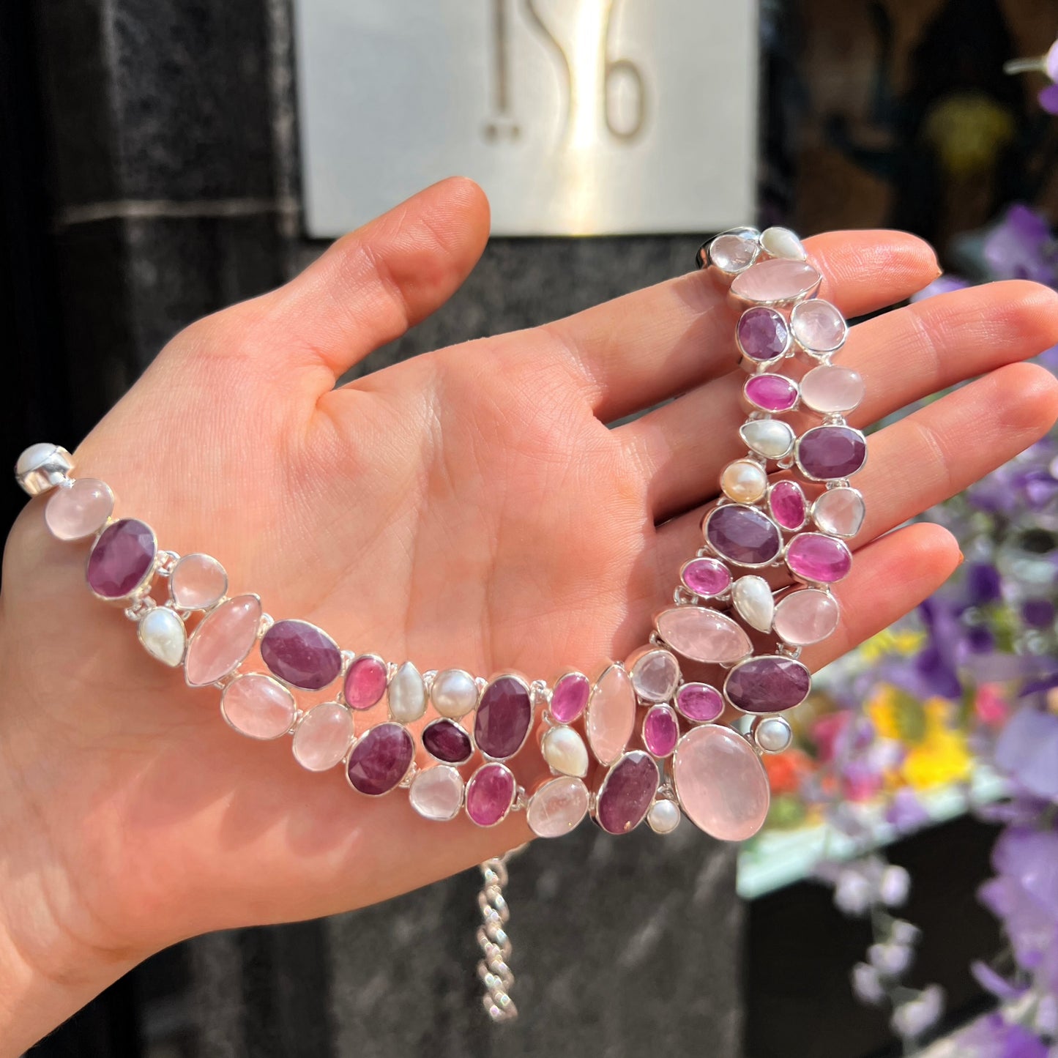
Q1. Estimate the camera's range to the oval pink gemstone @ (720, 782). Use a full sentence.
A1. The oval pink gemstone @ (720, 782) has a depth from the camera of 21.7 centimetres.

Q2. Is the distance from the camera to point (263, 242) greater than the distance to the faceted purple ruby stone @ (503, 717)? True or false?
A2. True.

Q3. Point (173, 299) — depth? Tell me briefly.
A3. Point (173, 299) has a depth from the camera of 26.5 centimetres.

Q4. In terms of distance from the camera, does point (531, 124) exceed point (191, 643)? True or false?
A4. True.

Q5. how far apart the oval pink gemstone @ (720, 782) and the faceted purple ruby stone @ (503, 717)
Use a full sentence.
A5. The distance of the oval pink gemstone @ (720, 782) from the faceted purple ruby stone @ (503, 717) is about 4.3 centimetres.

